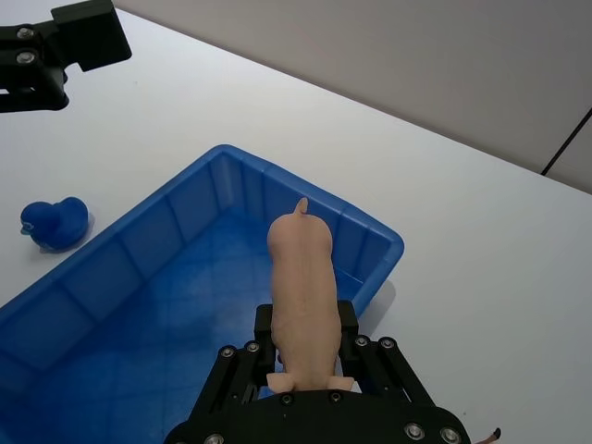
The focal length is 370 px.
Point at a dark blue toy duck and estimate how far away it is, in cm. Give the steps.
Position in the image: (55, 223)
Opposite edges: (52, 204), (59, 252)
Apparent size = sqrt((59 - 52)^2 + (252 - 204)^2) = 49 px
Real size: about 4.5 cm
Distance from the camera = focal length * real size / apparent size = 370 * 4.5 / 49 = 34.0 cm
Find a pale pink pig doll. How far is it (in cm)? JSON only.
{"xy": [304, 272], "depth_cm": 15.6}
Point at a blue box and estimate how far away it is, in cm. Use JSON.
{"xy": [140, 244], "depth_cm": 28.0}
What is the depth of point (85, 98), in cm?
47.2
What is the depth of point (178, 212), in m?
0.300
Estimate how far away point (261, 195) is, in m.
0.318
